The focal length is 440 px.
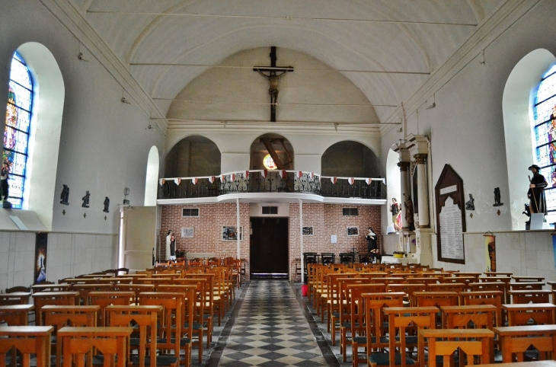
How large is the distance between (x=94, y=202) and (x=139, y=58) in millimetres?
5120

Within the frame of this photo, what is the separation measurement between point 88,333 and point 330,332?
17.3 feet

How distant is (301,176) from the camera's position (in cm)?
1825

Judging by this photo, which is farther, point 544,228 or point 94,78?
point 94,78

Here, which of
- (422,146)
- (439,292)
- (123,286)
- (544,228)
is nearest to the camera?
(439,292)

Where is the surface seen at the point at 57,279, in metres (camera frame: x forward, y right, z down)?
(9.27, -4.69, 2.05)

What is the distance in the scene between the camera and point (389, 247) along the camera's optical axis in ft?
61.5

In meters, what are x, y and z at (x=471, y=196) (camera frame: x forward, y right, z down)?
(11.27, 5.01, 0.34)

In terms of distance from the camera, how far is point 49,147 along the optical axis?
9.50 metres

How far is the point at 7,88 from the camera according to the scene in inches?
301

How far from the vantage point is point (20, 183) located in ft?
30.5

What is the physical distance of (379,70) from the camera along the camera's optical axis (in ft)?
53.7

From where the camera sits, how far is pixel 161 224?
19.7 m

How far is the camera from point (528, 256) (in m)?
8.75

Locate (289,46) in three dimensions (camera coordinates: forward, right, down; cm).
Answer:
(1916, 48, -600)

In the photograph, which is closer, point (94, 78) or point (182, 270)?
point (182, 270)

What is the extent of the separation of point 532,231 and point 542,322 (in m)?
5.31

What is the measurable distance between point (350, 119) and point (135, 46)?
10223mm

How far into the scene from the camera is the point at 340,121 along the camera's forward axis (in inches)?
783

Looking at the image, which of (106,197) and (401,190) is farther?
(401,190)

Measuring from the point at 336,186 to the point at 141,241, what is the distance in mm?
9744

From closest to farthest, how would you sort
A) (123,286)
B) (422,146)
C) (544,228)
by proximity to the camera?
(123,286) → (544,228) → (422,146)

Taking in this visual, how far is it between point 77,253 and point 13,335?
26.2 feet
